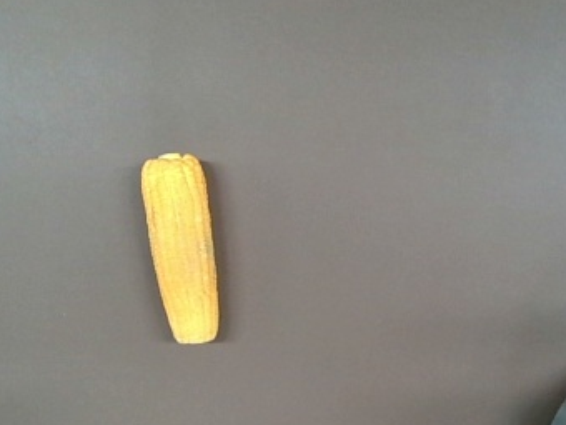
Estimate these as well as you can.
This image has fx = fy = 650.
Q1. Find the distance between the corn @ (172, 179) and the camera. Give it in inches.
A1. 19.7 inches.

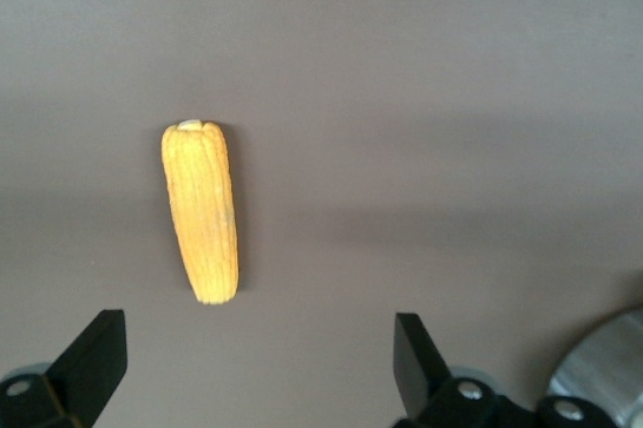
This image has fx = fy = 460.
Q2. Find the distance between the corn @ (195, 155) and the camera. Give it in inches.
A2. 13.6 inches.

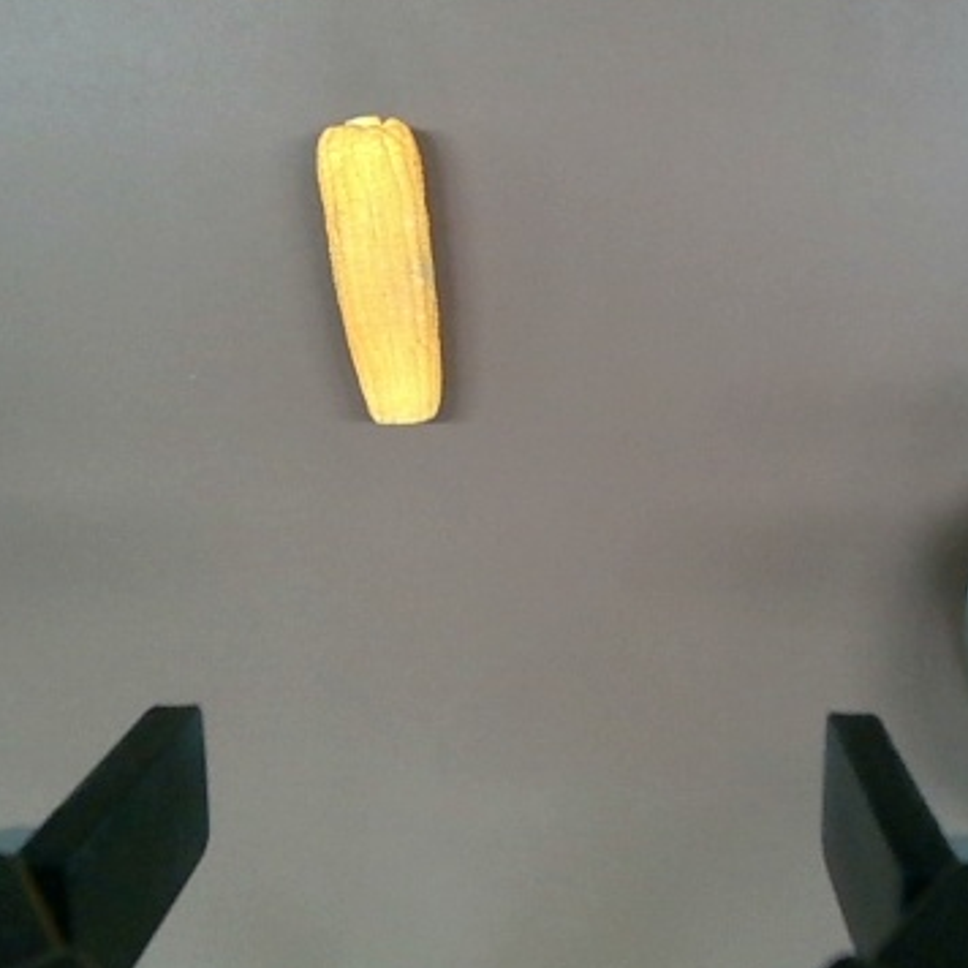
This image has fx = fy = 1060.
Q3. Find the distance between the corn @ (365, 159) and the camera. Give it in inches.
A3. 19.9 inches.

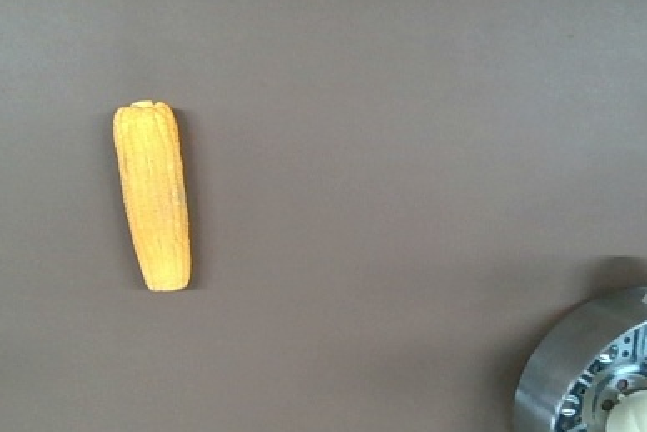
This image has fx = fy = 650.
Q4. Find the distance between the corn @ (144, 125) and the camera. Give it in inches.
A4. 19.7 inches.

